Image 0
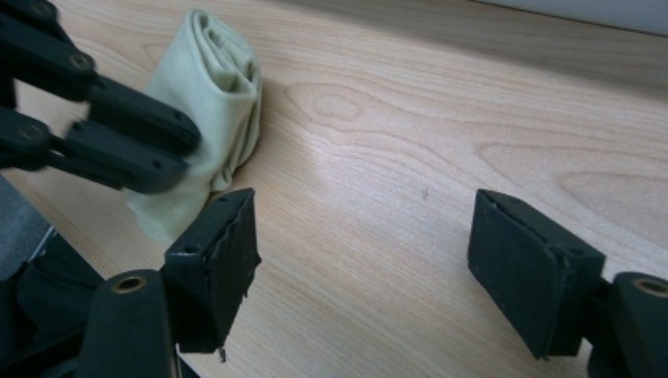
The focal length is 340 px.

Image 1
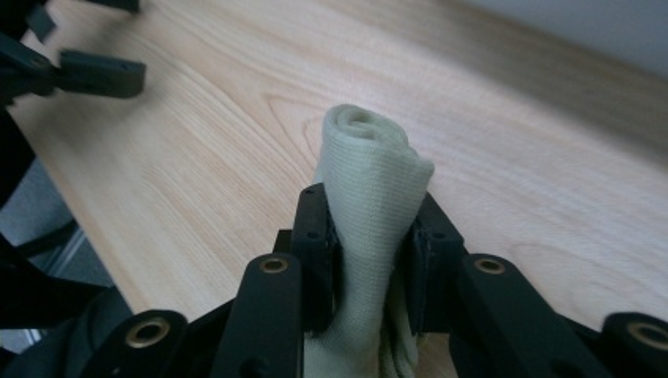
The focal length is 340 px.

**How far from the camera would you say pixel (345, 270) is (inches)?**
3.2in.

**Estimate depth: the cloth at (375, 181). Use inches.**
3.0in.

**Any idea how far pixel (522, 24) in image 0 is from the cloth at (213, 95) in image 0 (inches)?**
5.1in.

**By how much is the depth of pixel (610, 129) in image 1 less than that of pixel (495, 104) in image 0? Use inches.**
0.9in.

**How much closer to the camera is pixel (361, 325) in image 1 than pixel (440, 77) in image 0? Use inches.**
2.6in.

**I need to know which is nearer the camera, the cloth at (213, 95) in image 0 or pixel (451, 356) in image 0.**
Pixel (451, 356) in image 0.

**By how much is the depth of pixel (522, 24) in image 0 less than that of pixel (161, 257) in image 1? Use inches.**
1.3in.

